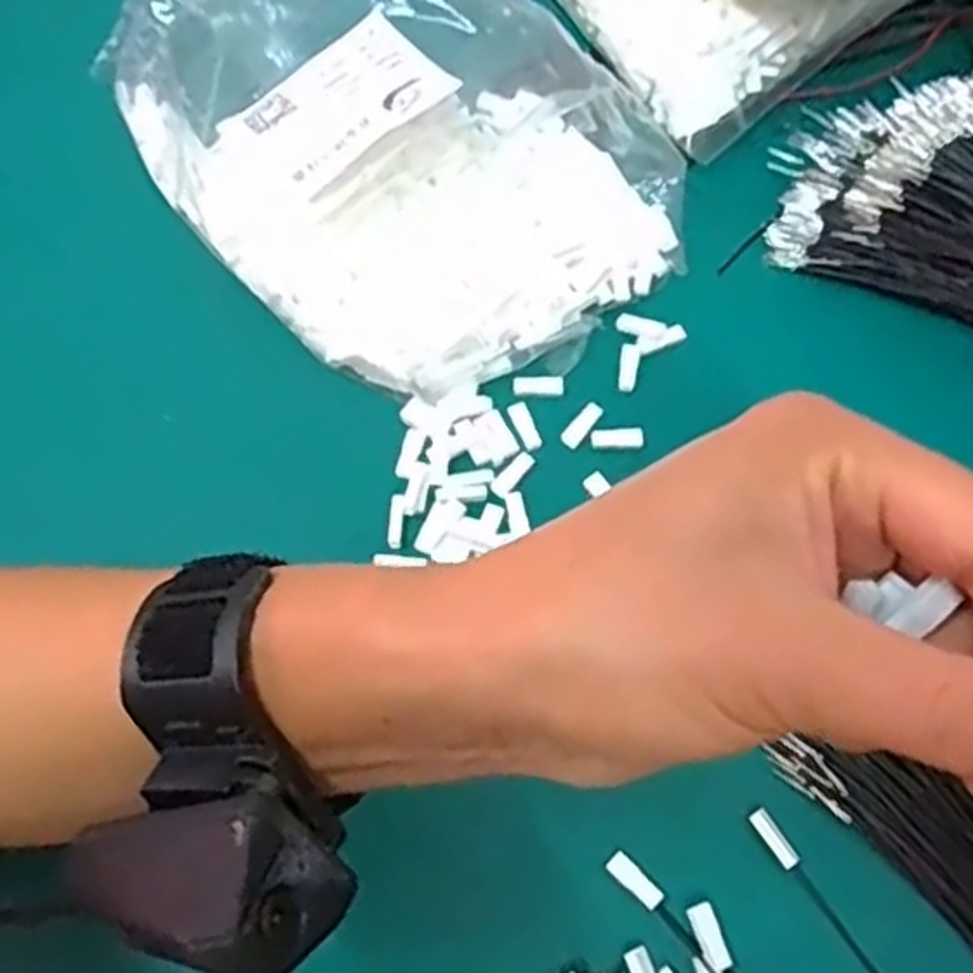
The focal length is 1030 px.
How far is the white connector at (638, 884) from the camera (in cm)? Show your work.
Opposite edges: (611, 856), (660, 905)
Physical size ≈ 2.2 cm
Size in pixels = √((660 − 611)² + (905 − 856)²) = 69 px
Depth = focal length × physical size / size in pixels = 1030 × 2.2 / 69 = 32.8 cm
